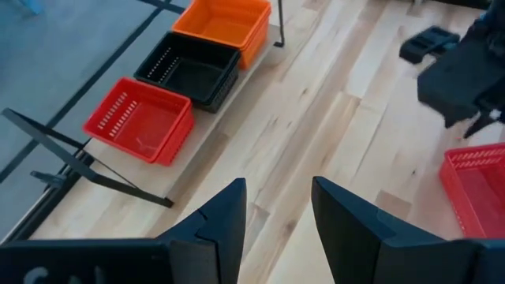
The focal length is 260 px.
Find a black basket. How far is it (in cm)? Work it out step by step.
Pixel: (190, 65)
Edges: (155, 49), (232, 85)
Apparent size = √((232 - 155)² + (85 - 49)²) = 85 px
Physical size ≈ 15.8 cm
Depth = focal length × physical size / apparent size = 260 × 15.8 / 85 = 48.3 cm
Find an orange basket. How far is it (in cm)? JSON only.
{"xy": [229, 22], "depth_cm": 52.2}
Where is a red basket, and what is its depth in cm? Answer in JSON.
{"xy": [140, 121], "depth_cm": 46.5}
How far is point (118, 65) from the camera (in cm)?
188.2
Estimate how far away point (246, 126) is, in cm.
48.6
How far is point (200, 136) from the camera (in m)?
0.442
